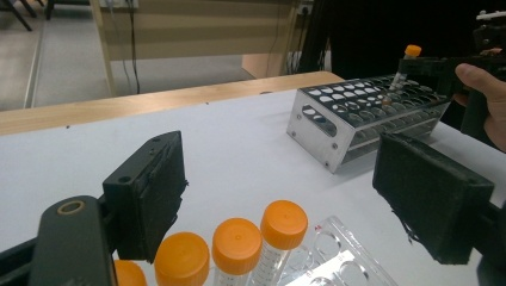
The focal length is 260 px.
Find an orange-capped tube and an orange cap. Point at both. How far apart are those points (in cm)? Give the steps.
Orange-capped tube: pixel (283, 225), depth: about 11.5 cm
Orange cap: pixel (238, 236), depth: about 10.7 cm
Gap across the image: about 2.0 cm
Depth gap = 11.5 - 10.7 = 0.8 cm
Distance = sqrt(gap across the image^2 + depth gap^2) = sqrt(2.0^2 + 0.8^2) = 2.2 cm
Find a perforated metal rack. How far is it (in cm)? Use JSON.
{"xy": [349, 110], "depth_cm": 32.2}
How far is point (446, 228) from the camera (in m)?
0.067
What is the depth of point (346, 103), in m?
0.338
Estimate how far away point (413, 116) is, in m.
0.370
